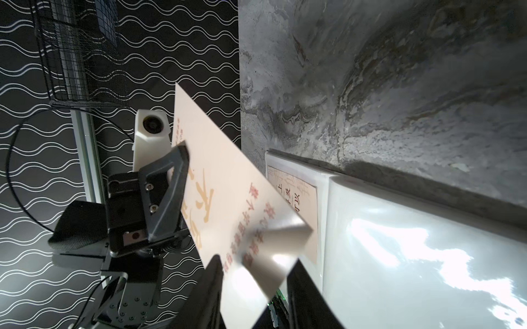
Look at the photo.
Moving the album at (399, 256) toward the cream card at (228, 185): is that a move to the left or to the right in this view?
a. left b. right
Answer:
a
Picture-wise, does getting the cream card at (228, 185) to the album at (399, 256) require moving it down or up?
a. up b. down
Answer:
b
